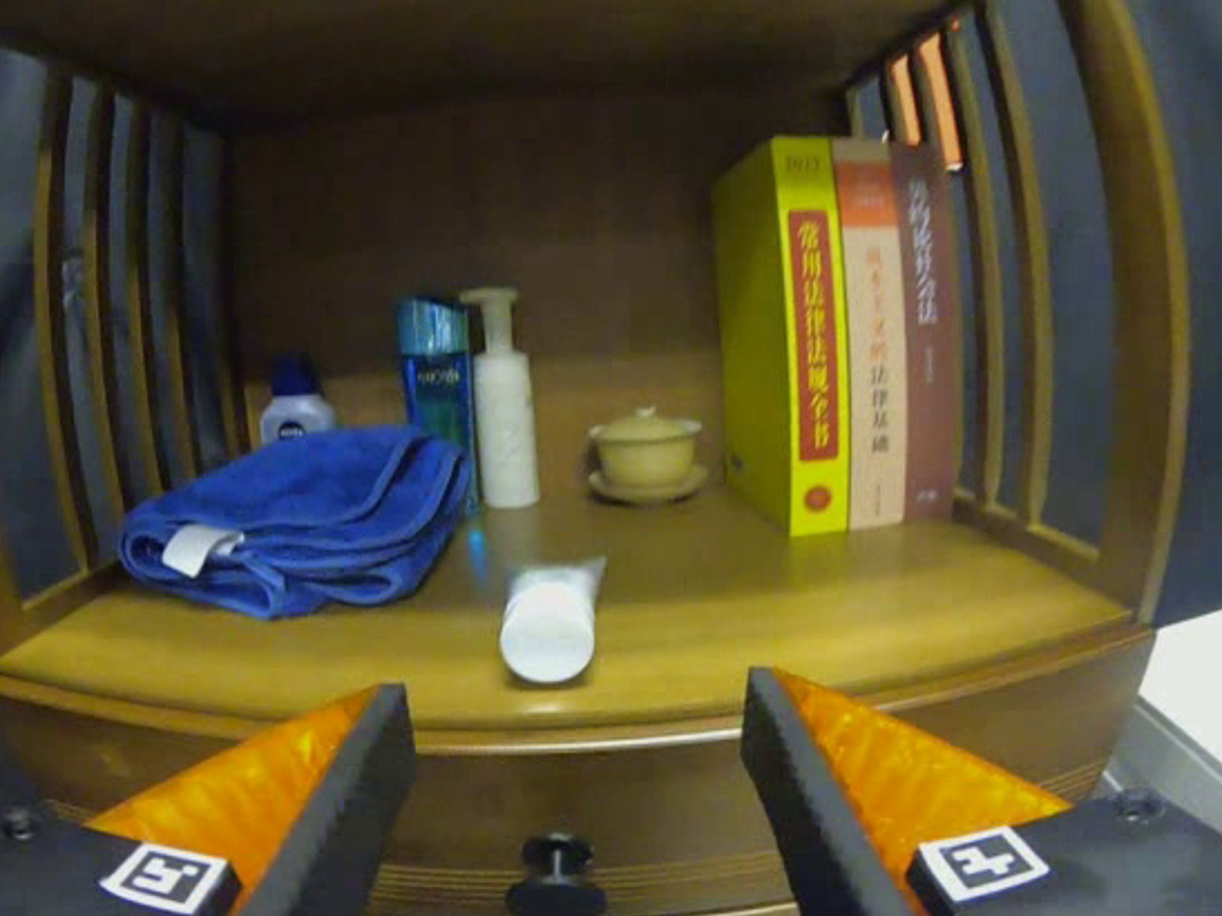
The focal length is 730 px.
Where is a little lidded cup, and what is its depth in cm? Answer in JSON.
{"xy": [646, 454], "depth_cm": 55.6}
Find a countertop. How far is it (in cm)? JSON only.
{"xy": [827, 606], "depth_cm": 34.6}
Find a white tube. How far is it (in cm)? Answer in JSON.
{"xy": [550, 622], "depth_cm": 28.8}
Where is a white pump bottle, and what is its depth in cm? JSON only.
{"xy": [501, 398], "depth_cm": 57.6}
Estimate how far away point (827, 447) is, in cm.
45.8
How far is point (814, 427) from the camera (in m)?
0.458
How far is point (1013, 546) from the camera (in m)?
0.379
